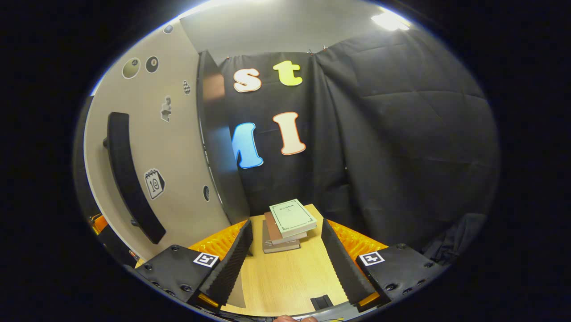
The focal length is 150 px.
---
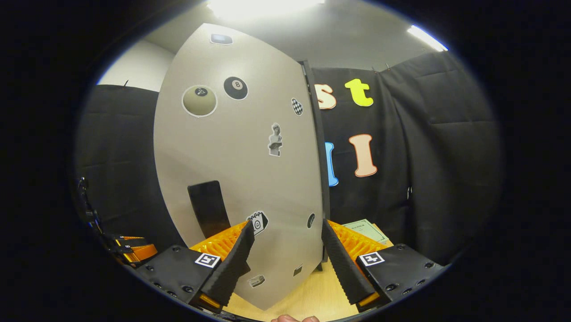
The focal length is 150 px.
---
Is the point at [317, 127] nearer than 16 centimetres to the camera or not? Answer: No.
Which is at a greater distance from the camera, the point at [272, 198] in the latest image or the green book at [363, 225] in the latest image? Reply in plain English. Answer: Of the point at [272, 198] in the latest image and the green book at [363, 225] in the latest image, the more distant from the viewpoint is the green book at [363, 225] in the latest image.
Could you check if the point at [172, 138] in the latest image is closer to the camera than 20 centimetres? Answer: Yes.
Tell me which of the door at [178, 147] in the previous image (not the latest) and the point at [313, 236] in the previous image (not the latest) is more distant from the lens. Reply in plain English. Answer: Between the door at [178, 147] in the previous image (not the latest) and the point at [313, 236] in the previous image (not the latest), the one lying at greater depth is the point at [313, 236] in the previous image (not the latest).
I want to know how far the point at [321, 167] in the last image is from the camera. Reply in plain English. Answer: From where the picture was taken, the point at [321, 167] in the last image is about 38.0 centimetres away.
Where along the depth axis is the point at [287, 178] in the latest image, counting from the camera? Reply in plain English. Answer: In camera coordinates, the point at [287, 178] in the latest image has a depth of 27.4 centimetres.
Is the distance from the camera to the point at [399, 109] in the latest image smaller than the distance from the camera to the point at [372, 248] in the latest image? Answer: No.
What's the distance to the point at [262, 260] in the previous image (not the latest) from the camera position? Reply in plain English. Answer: Looking through the camera, the point at [262, 260] in the previous image (not the latest) is about 49.7 centimetres away.
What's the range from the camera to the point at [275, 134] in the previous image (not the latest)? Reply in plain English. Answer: Relative to the camera, the point at [275, 134] in the previous image (not the latest) sits at a depth of 88.3 centimetres.
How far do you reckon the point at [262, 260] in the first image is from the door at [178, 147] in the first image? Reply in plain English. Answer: The door at [178, 147] in the first image lies at a distance from the point at [262, 260] in the first image of about 60.3 centimetres.
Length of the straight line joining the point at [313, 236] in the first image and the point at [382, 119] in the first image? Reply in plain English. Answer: As the crow flies, the point at [313, 236] in the first image to the point at [382, 119] in the first image is 74.2 centimetres.
